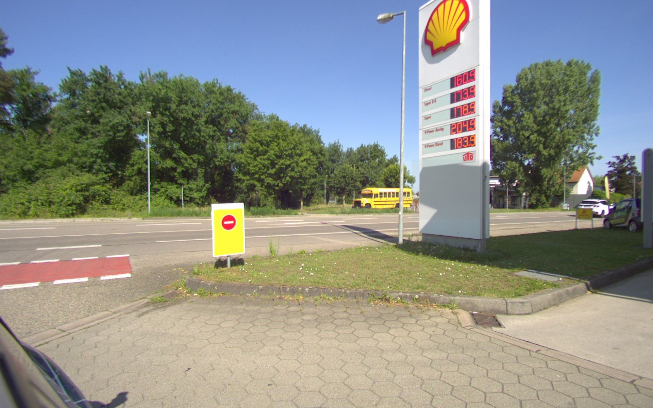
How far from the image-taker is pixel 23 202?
24.9m

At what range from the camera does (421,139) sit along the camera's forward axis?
10.0 m

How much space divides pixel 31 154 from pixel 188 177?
1390 centimetres

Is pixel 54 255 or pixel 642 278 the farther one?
pixel 54 255

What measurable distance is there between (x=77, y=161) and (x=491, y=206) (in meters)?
31.9

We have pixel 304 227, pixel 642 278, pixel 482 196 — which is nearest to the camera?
pixel 642 278

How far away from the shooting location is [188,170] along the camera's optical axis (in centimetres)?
3559

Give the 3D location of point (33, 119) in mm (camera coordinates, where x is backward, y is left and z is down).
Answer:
(-40521, 34400, -9621)

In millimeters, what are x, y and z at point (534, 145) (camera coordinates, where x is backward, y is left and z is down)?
(-56601, -35479, -9406)

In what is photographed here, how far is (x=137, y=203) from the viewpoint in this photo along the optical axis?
1210 inches

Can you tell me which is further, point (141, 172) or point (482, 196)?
point (141, 172)

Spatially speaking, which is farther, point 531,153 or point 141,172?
point 531,153

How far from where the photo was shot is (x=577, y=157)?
5706 cm

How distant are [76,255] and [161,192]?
28.3 metres

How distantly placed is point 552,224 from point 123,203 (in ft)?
106

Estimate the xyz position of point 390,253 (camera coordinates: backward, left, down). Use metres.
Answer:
(-8.71, -1.78, 1.27)

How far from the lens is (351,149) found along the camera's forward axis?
7433 centimetres

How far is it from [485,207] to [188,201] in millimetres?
37410

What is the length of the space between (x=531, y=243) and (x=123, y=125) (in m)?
32.1

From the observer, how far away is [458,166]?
8969mm

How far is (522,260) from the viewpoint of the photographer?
25.5 feet

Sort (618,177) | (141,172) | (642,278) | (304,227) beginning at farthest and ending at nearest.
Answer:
(618,177) > (141,172) > (304,227) > (642,278)

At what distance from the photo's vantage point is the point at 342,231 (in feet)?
49.6
